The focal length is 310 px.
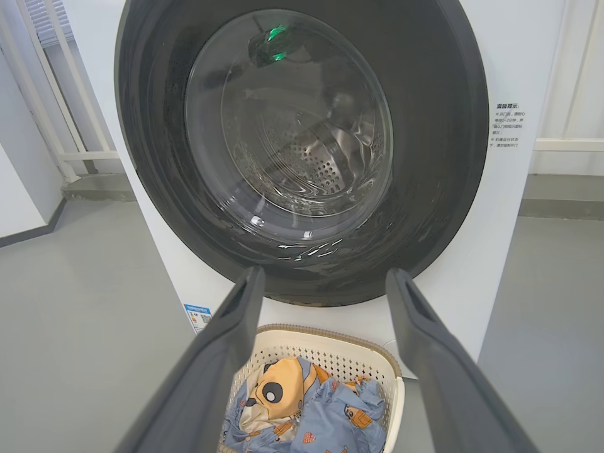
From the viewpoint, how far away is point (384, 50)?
30.0 cm

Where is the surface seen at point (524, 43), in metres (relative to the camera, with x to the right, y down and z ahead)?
(0.213, -0.175, 0.281)

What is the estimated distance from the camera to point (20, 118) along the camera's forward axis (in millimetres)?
1331

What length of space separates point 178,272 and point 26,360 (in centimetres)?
49.9

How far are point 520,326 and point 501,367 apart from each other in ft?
0.443

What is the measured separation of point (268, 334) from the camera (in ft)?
1.862

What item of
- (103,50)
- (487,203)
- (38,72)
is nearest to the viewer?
(487,203)

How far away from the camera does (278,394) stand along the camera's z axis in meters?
0.513

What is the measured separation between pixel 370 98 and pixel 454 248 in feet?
0.735

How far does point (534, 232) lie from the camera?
96.7 cm

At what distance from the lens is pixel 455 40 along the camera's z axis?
0.851 feet

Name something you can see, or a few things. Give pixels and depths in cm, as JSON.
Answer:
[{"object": "door", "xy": [448, 156], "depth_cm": 31.6}, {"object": "clothes", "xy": [329, 421], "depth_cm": 44.6}, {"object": "basket", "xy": [316, 343], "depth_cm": 55.0}]

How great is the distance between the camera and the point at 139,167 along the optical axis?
1.531 ft

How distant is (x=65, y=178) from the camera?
161.0 cm

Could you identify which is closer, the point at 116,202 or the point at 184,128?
the point at 184,128

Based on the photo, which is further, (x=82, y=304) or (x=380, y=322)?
(x=82, y=304)

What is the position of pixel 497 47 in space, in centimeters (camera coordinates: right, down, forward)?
(19.0, -17.5, 28.9)

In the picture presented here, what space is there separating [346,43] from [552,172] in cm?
122.1
